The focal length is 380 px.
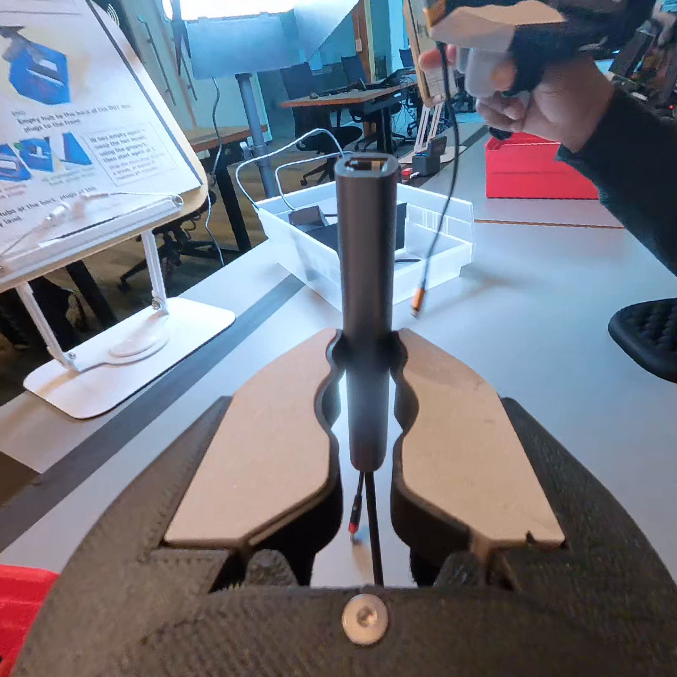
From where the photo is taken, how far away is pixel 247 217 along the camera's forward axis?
136.04 inches

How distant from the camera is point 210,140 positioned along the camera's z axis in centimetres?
195.4

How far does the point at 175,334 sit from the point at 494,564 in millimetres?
537

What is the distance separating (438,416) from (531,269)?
537mm

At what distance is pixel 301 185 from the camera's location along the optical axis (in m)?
4.066

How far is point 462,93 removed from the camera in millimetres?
4933

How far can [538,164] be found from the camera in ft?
2.402

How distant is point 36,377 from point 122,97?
1.129ft

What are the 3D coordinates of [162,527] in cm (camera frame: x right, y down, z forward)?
(-3.0, 3.2, 6.6)

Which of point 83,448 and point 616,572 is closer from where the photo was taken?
point 616,572

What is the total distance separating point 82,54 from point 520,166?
703mm

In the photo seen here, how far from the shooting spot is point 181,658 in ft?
0.149

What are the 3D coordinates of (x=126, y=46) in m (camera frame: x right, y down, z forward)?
(-0.237, -0.330, 0.473)

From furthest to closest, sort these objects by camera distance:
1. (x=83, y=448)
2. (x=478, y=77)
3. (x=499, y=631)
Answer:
(x=83, y=448), (x=478, y=77), (x=499, y=631)

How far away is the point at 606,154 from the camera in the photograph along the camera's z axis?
13.21 inches

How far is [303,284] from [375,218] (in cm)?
52.0

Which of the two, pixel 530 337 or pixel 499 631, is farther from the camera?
pixel 530 337

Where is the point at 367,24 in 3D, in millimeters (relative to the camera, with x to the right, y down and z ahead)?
(370, -3684, 4686)

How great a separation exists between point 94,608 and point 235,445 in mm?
33

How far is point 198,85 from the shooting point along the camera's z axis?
513.3 cm

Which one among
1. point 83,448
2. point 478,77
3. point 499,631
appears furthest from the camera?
point 83,448

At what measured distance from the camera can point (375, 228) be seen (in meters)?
0.100

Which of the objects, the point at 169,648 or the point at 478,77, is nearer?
the point at 169,648
